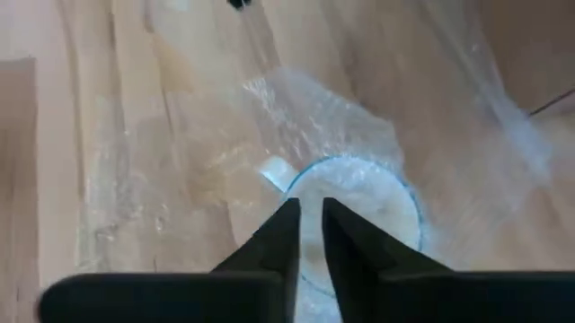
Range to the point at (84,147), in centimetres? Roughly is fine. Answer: around 29 centimetres
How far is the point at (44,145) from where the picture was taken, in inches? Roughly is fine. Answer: around 12 inches
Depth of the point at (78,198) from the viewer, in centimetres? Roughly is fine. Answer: around 28 centimetres
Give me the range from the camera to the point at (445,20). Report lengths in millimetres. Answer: around 342 millimetres
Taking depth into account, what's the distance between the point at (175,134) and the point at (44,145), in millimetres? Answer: around 132 millimetres
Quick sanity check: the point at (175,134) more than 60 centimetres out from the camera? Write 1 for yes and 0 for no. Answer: 0
